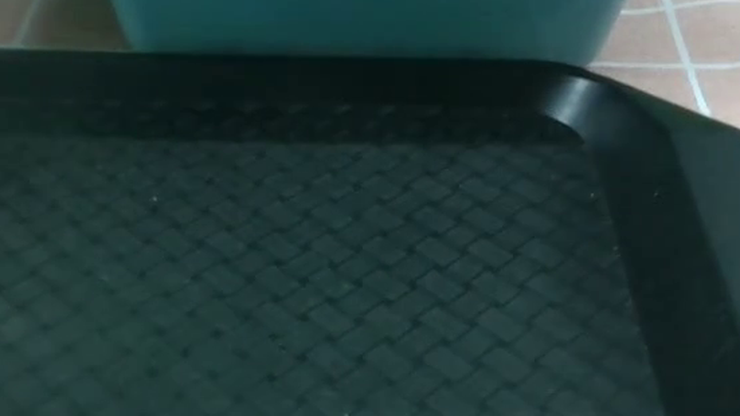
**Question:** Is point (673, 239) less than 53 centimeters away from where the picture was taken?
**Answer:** yes

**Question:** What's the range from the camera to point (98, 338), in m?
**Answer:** Depth: 0.31 meters.

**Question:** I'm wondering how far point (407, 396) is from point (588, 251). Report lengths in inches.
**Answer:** Around 3 inches.

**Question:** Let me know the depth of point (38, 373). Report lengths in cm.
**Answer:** About 30 centimeters from the camera.

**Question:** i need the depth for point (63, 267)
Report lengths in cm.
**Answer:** The depth is 33 centimeters.

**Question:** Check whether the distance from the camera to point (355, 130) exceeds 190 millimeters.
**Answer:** yes

